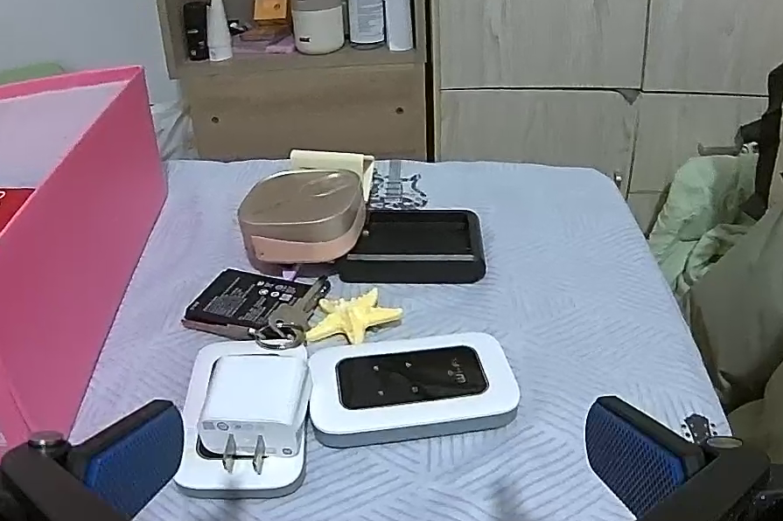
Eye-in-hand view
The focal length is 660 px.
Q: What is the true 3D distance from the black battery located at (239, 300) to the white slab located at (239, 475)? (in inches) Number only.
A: 5.1
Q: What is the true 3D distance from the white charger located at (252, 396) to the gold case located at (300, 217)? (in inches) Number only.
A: 5.1
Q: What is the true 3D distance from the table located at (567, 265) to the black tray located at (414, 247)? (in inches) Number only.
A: 3.8
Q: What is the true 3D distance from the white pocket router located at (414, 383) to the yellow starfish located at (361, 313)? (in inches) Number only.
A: 2.4
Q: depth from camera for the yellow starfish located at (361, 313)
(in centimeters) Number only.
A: 34.3
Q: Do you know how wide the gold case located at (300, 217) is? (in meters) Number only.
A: 0.074
